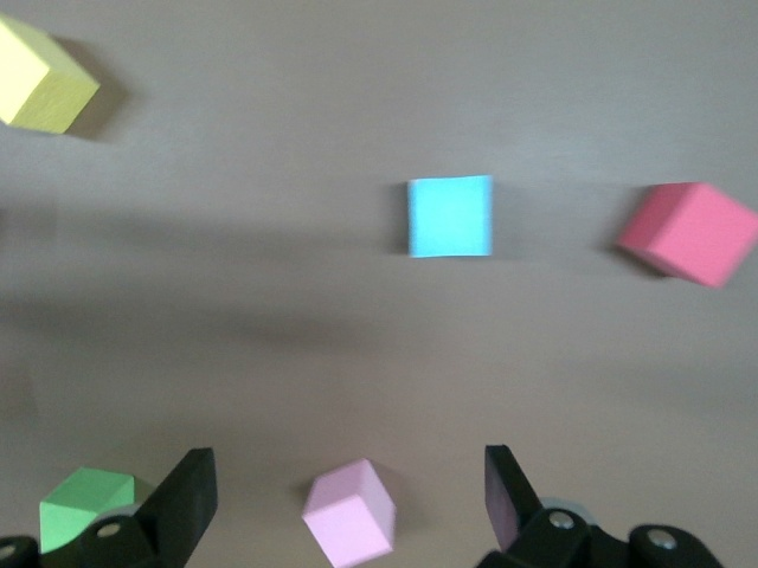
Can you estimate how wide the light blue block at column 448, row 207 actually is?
I'd say 2.4 in.
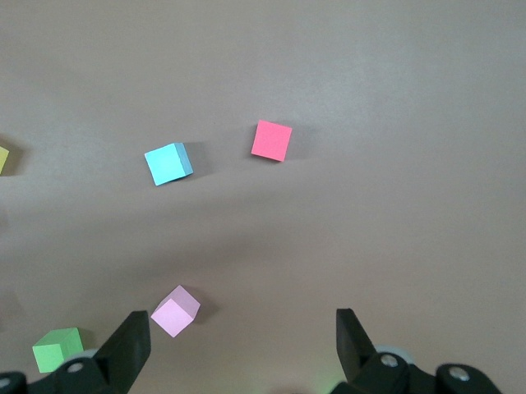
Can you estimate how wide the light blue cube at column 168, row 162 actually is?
I'd say 2.8 in.
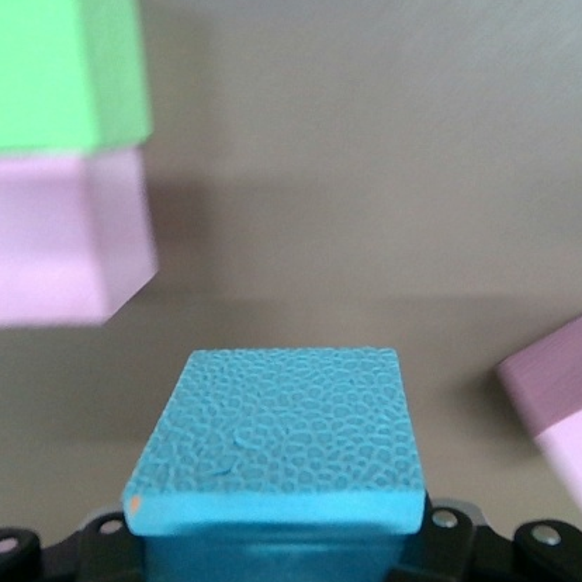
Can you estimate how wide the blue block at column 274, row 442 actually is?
I'd say 2.3 in.
